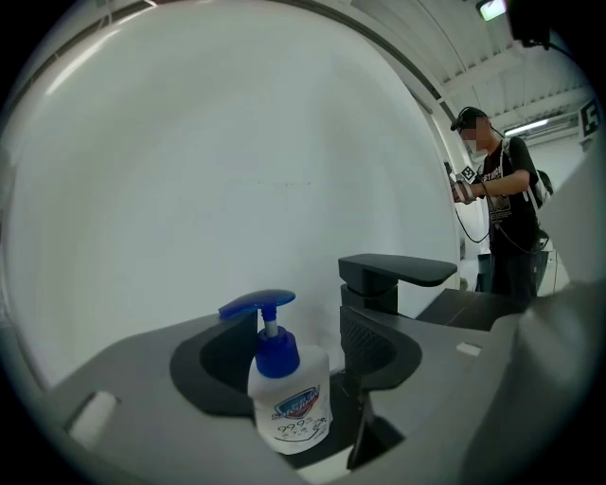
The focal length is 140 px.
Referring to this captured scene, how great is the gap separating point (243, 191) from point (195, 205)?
5.3 centimetres

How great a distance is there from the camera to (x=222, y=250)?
0.132m

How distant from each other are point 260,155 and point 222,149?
4.6cm

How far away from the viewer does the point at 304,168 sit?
0.570ft

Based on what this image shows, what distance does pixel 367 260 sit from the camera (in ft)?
0.354

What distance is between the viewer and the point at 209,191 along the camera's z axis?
13.0cm

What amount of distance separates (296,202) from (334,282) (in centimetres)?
11.2

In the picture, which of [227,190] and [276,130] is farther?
[276,130]

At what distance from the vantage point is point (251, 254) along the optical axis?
14.3 cm

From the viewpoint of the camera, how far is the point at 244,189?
144mm

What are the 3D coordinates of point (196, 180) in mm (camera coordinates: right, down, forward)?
(-115, -65, 125)

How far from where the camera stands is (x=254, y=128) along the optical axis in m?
0.151

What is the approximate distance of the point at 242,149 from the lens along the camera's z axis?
0.145m

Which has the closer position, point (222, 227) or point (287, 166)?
point (222, 227)

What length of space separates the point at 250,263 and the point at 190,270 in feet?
0.203

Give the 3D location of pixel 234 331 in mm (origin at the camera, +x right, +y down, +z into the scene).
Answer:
(-35, 45, 60)

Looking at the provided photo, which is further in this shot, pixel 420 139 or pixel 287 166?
pixel 420 139

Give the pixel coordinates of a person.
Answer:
(497, 219)
